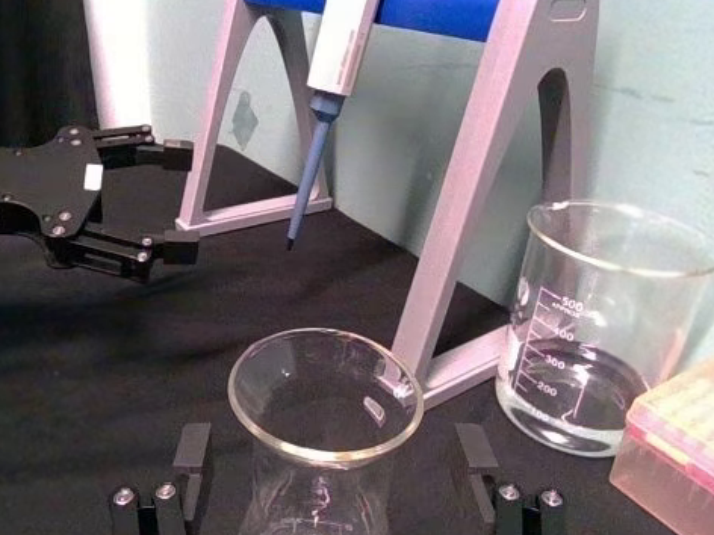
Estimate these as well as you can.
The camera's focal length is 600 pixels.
the point at (103,136) depth estimate:
33.3 centimetres
depth reading for the point at (353,241):
55.8 centimetres
farther item, the point at (158,299) vs the point at (469,141):
the point at (158,299)
the point at (118,18) distance from viewpoint:
93.1 centimetres
Euclidean the point at (118,18)–the point at (103,136):
72.6 centimetres
the point at (442,278) range from camera:
31.8 centimetres
